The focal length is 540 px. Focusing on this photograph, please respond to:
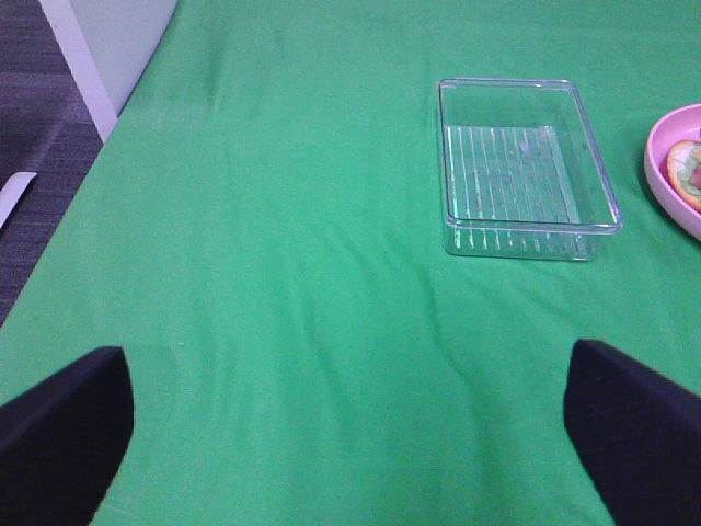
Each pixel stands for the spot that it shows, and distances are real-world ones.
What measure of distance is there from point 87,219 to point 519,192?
0.391 m

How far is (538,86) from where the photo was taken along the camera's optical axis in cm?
53.0

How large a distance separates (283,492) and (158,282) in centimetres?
19.5

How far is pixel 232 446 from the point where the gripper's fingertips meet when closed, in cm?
26.6

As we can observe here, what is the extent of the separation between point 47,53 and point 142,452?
210.3 cm

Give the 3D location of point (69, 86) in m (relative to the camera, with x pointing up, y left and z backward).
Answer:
(0.528, 0.964, -1.887)

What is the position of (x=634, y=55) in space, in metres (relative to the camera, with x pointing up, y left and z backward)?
(0.218, -0.340, -0.648)

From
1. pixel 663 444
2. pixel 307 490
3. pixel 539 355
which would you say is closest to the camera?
pixel 663 444

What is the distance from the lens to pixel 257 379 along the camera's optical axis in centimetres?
38.4

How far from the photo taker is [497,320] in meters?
0.415

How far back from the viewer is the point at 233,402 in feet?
1.222

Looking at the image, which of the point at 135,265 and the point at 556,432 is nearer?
the point at 556,432

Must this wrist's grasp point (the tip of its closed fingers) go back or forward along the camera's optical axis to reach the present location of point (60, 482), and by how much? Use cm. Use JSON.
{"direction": "back", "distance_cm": 2.8}

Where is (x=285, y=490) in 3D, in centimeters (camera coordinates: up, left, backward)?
(-15.6, 3.9, -33.7)

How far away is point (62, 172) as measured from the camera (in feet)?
5.266

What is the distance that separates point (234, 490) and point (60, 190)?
146.3cm

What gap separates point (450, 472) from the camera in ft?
1.128

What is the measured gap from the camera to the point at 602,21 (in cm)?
70.0

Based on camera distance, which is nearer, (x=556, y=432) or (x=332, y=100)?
(x=556, y=432)

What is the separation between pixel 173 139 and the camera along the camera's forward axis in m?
0.552

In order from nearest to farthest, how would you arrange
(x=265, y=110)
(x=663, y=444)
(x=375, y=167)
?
(x=663, y=444)
(x=375, y=167)
(x=265, y=110)

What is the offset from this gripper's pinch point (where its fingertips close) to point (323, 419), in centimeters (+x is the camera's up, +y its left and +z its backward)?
(-9.0, 1.7, -24.4)

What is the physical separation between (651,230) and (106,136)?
21.61 inches

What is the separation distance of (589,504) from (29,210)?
1.581 m

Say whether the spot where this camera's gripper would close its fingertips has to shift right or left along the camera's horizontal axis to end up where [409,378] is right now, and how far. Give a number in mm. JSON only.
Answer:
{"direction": "right", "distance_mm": 43}

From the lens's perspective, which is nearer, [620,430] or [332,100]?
[620,430]

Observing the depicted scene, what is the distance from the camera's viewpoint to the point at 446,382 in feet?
1.253
